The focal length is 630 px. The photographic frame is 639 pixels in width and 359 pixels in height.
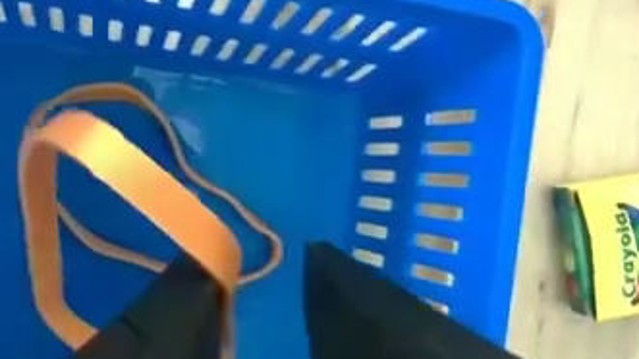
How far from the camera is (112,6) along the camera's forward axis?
0.129 meters

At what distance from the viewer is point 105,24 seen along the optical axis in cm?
13.7

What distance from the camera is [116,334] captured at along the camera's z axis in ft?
0.226

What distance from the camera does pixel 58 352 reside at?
0.150 m

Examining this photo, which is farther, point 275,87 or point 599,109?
point 599,109

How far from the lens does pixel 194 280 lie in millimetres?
87

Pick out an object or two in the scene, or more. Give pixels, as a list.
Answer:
- orange rubber band [134, 224]

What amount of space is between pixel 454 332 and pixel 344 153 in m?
0.104

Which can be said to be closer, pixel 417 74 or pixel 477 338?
pixel 477 338

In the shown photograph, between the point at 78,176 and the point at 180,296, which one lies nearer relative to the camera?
the point at 180,296

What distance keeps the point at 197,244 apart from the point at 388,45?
70mm

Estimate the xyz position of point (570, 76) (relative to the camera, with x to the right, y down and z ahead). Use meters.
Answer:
(0.074, -0.031, 0.203)

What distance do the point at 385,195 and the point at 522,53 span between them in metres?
0.050

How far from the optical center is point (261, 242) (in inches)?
6.68

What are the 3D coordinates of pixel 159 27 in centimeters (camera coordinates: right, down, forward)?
(-3.7, -3.5, 13.9)

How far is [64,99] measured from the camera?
149mm

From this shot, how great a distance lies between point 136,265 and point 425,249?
7.2 cm

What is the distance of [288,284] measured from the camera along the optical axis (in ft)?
0.567
